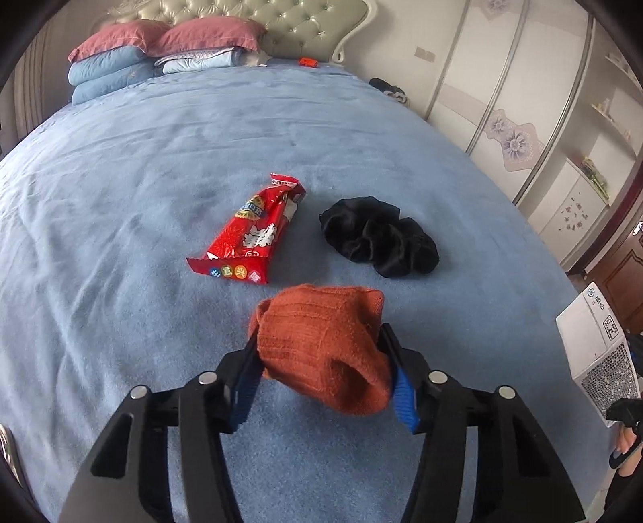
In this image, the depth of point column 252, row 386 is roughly 84mm.
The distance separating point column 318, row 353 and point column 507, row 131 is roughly 1792mm.
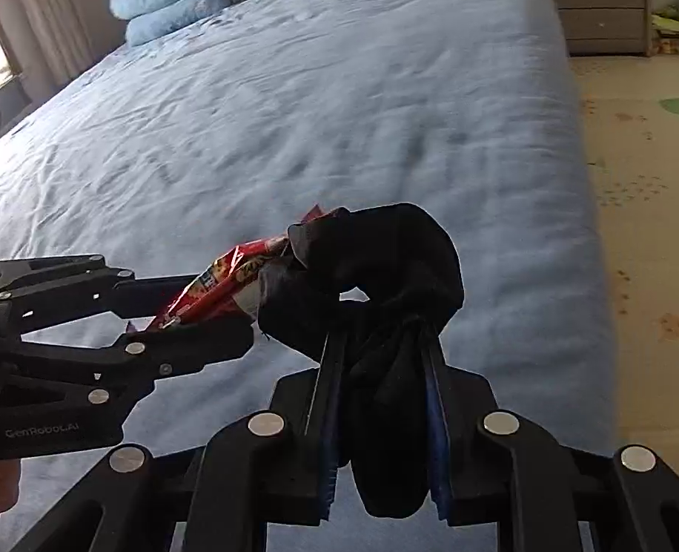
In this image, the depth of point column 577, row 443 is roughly 165mm.
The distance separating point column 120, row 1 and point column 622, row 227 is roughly 2135mm.
